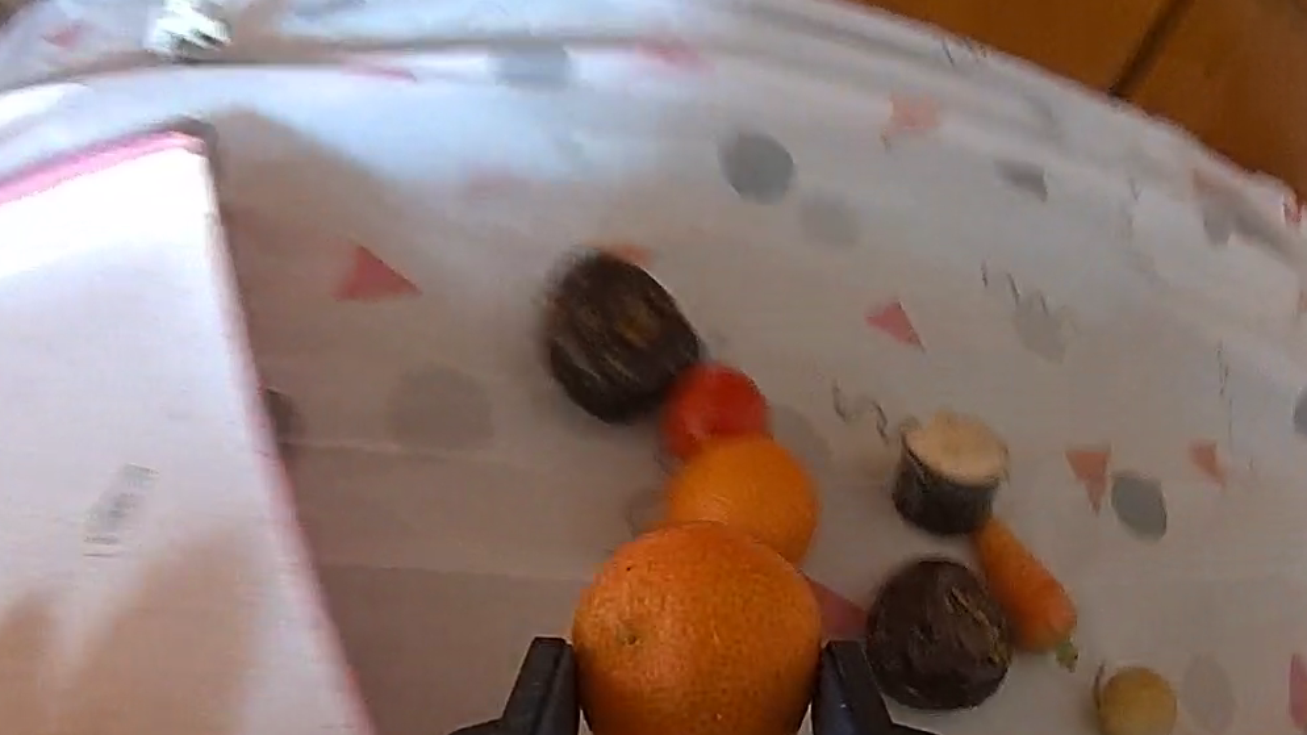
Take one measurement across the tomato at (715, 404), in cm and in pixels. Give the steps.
True size ~ 2.8 cm
Opposite edges: (661, 421), (760, 391)
Size in pixels = sqrt((760 - 661)**2 + (421 - 391)**2) = 103 px
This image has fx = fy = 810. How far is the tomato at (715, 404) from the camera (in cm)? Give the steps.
Distance = focal length * true size / size in pixels = 810 * 2.8 / 103 = 22.0 cm
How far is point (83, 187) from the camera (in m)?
0.19
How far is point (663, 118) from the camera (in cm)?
29.6
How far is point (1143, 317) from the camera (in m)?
0.34
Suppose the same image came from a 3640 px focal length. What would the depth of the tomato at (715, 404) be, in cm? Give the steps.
Distance = focal length * true size / size in pixels = 3640 * 2.8 / 103 = 99.0 cm
